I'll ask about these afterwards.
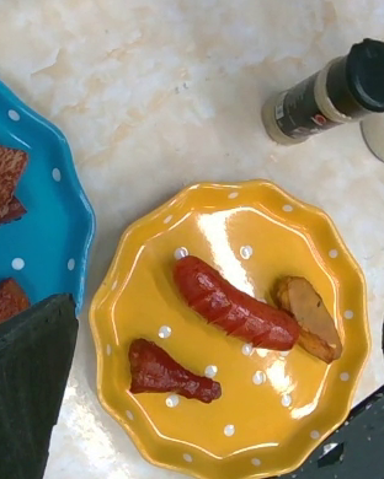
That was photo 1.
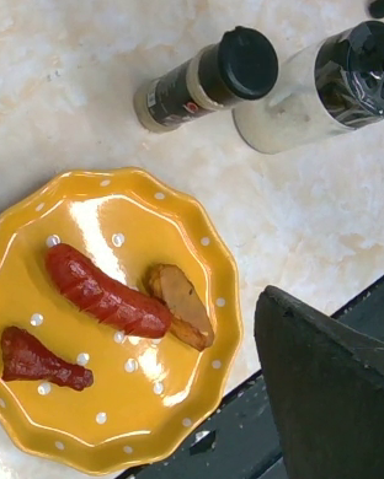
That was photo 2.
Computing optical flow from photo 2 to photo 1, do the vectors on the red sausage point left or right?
right
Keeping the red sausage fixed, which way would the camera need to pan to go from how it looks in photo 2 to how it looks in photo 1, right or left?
left
